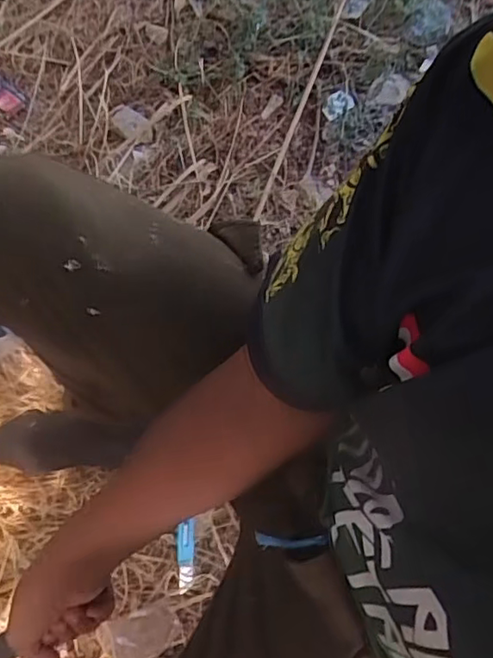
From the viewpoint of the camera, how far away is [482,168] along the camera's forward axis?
21.5 centimetres

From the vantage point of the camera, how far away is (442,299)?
0.235 metres

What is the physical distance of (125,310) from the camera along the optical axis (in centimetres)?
44.9

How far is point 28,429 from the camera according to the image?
0.794 m

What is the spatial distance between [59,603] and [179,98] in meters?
0.749

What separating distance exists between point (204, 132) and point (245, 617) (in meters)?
0.743

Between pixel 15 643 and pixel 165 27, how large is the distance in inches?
37.14

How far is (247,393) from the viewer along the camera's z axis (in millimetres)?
403

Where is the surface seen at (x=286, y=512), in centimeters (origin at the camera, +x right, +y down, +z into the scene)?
(3.0, 13.9, 44.5)

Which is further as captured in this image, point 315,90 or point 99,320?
point 315,90

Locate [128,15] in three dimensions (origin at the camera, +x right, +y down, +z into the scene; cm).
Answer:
(-20.5, -54.3, 101.5)

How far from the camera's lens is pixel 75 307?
1.453ft

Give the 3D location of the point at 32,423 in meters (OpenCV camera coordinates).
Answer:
(-0.292, 0.129, 0.798)

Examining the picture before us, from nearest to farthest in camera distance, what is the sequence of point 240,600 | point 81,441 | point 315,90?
point 240,600, point 81,441, point 315,90

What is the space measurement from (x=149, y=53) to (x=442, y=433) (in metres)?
0.939

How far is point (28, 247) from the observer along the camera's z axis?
432 millimetres

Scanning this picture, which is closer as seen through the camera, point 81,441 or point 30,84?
point 81,441

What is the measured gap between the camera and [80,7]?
41.24 inches

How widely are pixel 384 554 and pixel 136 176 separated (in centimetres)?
75.2

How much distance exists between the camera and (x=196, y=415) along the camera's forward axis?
420mm

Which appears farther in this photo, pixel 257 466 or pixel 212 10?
pixel 212 10

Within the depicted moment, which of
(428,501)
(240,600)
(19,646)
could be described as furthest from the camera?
(19,646)

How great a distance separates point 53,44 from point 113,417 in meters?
0.721
